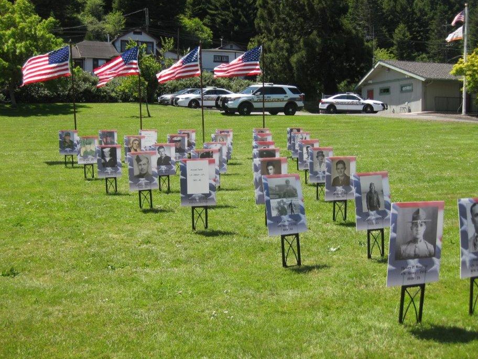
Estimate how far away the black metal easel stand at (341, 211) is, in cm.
1076.6
